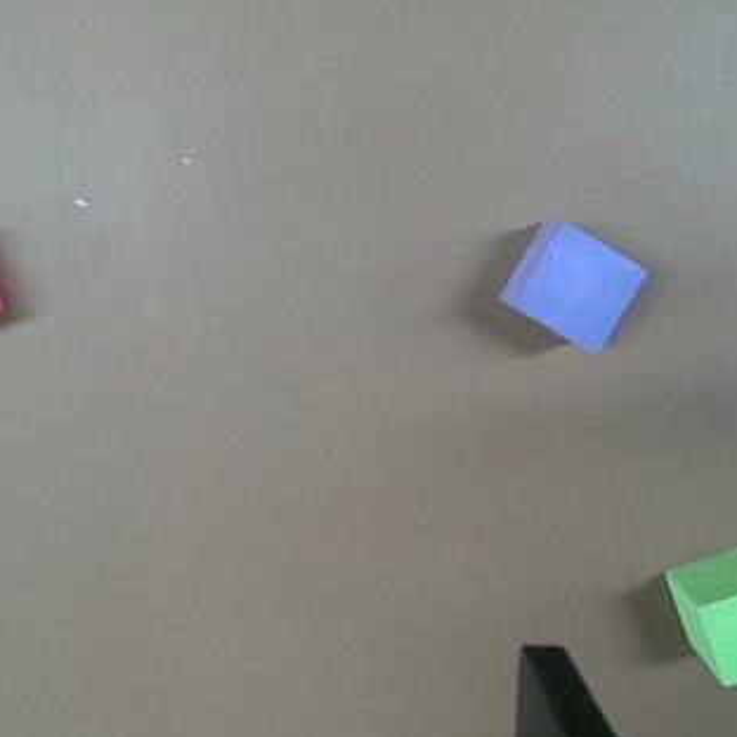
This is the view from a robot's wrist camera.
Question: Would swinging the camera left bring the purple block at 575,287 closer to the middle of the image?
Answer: No.

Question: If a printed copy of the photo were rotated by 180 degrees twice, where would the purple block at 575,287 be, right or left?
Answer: Right.

